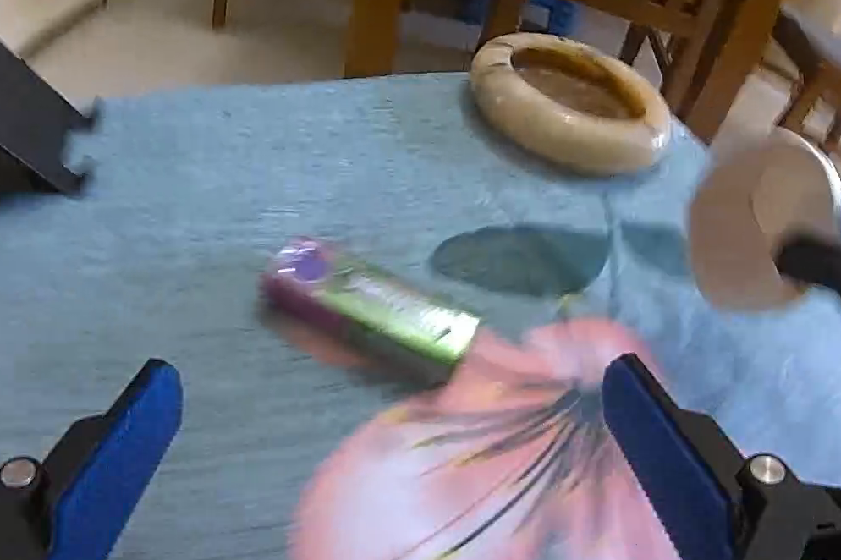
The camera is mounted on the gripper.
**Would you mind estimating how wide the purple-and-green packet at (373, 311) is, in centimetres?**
Something like 3.1 cm.

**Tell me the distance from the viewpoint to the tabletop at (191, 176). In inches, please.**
Estimated at 9.4 in.

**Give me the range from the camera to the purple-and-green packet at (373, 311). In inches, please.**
Roughly 7.3 in.

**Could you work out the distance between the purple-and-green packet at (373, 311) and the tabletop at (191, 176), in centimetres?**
Looks like 11.9 cm.

